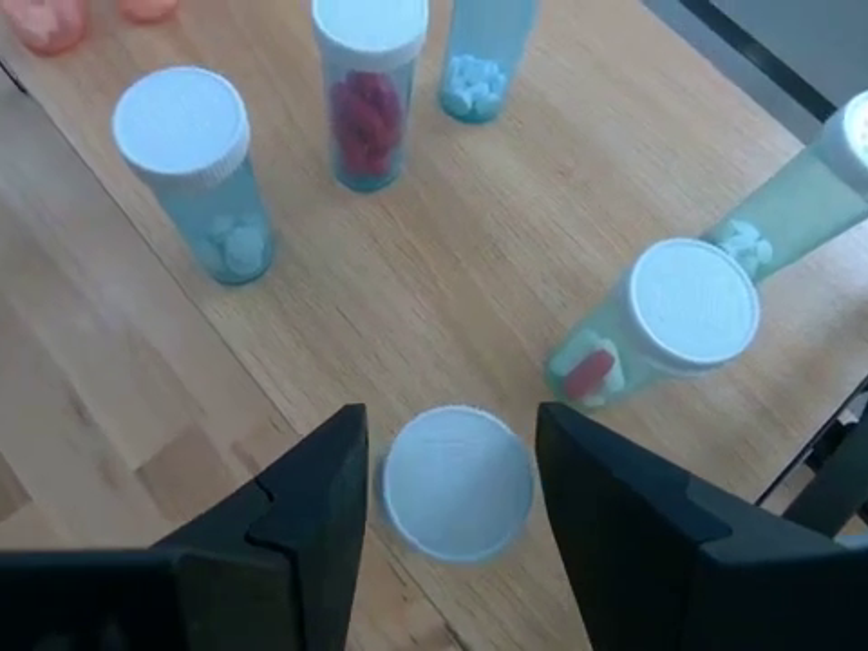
Give your best guess for how wide the white cap located at column 179, row 114 is.
1) 26 mm
2) 15 mm
3) 9 mm
1
Is it the white cap located at column 179, row 114 or the blue bottle located at column 485, row 35 that's closer to the camera?
1) the white cap
2) the blue bottle
1
